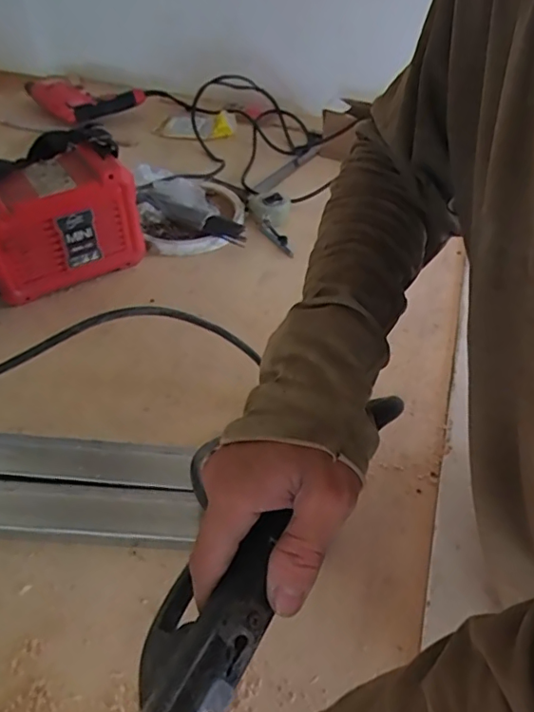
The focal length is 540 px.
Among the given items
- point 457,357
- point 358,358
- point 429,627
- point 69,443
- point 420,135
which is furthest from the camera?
point 457,357

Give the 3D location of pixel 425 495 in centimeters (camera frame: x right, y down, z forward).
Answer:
(16.7, 14.7, 57.4)

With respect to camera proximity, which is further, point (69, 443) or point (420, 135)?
point (69, 443)

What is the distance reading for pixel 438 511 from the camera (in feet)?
1.83

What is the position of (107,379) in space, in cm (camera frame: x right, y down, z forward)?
(-20.0, 2.9, 68.2)

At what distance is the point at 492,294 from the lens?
1.058 feet

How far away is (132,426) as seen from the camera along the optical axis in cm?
62.5

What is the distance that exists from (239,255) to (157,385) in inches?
10.80

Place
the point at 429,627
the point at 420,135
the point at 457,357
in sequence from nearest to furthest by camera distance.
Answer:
the point at 420,135, the point at 429,627, the point at 457,357

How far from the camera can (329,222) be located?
387 mm

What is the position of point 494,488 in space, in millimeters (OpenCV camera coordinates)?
(168, 98, 401)

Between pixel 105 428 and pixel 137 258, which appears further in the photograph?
pixel 137 258

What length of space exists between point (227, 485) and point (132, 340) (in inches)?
19.63

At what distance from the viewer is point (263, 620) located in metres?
0.26

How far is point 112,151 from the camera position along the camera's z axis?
0.78 meters

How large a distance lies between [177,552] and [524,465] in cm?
33.1

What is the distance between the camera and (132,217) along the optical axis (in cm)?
79.8

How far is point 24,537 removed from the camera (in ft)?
1.72

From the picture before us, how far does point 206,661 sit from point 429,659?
120mm

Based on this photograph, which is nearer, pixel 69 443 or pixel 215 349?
pixel 69 443

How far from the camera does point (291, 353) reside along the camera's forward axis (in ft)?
0.98

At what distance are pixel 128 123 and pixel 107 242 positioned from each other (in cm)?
54.0

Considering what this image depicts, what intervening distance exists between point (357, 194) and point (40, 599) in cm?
45.2
